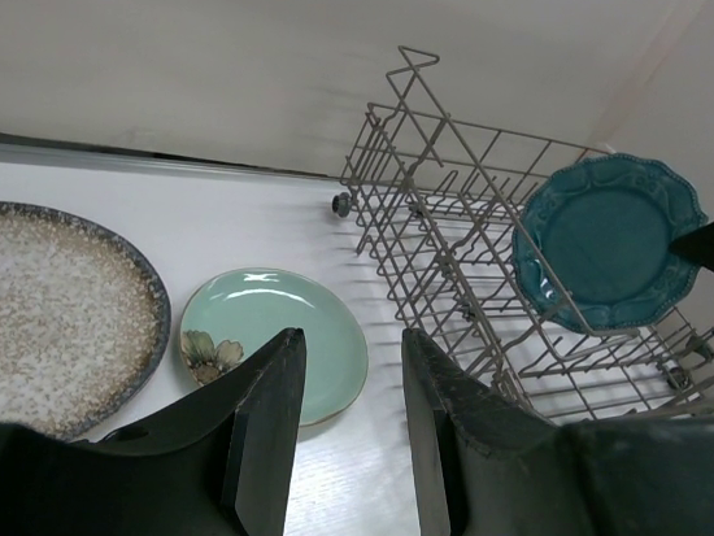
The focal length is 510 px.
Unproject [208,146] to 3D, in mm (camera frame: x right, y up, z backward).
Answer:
(-205, 168, -710)

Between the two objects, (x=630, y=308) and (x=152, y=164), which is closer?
(x=630, y=308)

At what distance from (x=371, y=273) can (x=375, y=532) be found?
0.326m

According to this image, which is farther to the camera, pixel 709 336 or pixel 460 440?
pixel 709 336

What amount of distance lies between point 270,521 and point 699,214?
0.545m

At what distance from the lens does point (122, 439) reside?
2.73 inches

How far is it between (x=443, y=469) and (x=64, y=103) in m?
0.680

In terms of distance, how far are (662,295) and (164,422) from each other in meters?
0.543

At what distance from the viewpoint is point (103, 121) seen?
63.7 cm

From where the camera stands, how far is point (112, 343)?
471 mm

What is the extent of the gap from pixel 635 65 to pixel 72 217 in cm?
89.6

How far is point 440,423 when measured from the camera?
0.077m

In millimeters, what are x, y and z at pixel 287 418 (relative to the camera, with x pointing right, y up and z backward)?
(-16, -36, -120)

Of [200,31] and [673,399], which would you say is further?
[673,399]

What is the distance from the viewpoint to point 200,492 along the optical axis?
6.1 centimetres

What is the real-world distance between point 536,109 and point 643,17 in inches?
8.06

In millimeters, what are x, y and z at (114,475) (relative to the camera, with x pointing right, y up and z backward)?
(-22, -19, -46)

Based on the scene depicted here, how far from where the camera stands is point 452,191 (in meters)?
0.905

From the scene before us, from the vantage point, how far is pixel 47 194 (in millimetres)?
572

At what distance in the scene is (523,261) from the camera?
605 millimetres

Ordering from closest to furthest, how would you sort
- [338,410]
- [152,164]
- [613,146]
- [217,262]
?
1. [338,410]
2. [217,262]
3. [152,164]
4. [613,146]

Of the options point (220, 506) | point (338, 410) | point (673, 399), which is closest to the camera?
point (220, 506)

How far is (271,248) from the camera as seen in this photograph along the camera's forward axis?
25.15 inches
